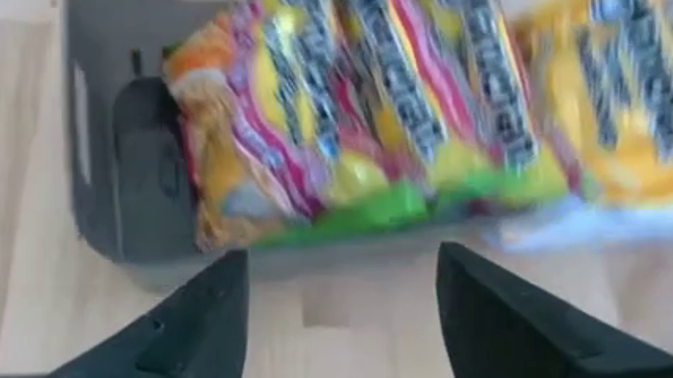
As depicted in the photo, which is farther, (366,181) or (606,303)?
(606,303)

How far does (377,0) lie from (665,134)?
0.146m

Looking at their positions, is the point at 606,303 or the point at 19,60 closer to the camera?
the point at 19,60

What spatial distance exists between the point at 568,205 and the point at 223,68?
0.174m

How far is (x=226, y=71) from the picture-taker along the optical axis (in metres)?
0.208

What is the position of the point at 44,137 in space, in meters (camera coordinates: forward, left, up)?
(0.252, 0.151, 0.027)

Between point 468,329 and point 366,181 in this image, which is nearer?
point 468,329

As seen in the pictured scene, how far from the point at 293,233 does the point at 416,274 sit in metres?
0.098

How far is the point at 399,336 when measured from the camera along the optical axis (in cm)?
27.2

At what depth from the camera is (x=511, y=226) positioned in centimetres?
28.0

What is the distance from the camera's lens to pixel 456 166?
19.5 cm

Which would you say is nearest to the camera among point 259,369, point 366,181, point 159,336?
point 159,336

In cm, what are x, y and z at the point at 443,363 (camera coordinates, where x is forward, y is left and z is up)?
(27.4, -5.6, -9.2)

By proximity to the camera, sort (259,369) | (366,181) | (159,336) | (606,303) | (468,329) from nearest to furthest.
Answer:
(159,336)
(468,329)
(366,181)
(259,369)
(606,303)

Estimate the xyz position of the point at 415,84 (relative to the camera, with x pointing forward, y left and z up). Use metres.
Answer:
(0.198, -0.029, 0.040)

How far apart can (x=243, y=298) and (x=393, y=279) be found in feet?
0.650

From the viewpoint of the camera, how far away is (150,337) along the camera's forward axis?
66 mm

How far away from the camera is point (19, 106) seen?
0.254m

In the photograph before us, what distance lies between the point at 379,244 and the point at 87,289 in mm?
150

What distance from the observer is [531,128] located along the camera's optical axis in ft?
0.698

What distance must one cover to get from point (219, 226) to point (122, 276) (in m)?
0.064

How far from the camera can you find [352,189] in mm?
199

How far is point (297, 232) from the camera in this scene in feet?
0.720
